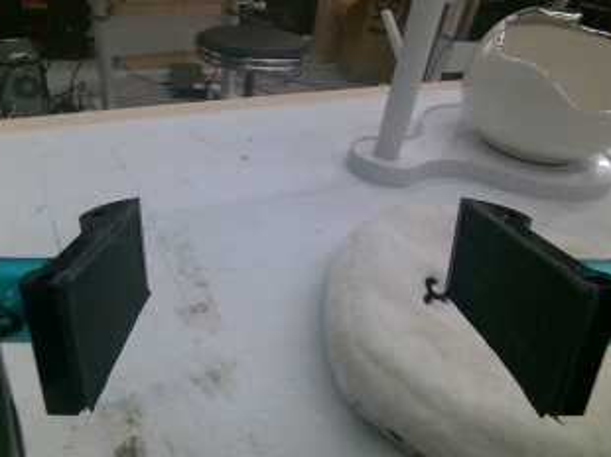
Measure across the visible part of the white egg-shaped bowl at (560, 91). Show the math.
Actual size ≈ 12.6 cm
Edges: (518, 156), (594, 30)
Size in the image = sqrt((594 - 518)^2 + (156 - 30)^2) = 147 px
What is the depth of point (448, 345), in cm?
16.3
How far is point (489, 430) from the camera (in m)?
0.14
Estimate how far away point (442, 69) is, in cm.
219.8
